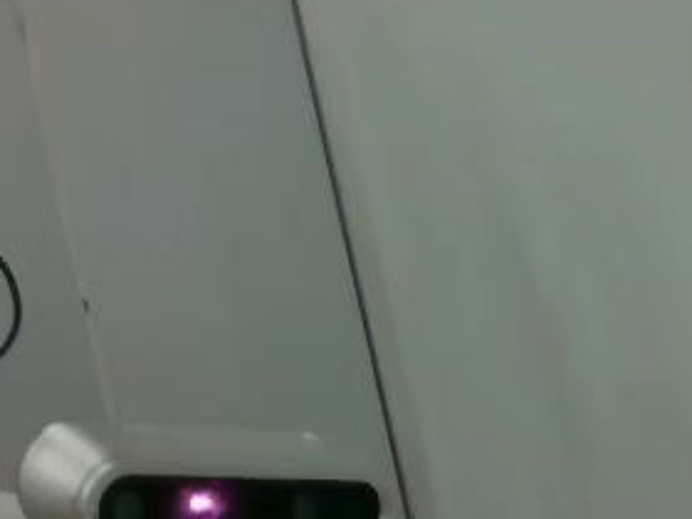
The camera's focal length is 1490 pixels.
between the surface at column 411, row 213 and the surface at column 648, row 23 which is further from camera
the surface at column 411, row 213
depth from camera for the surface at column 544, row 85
1.36 m
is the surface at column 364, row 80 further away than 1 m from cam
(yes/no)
yes
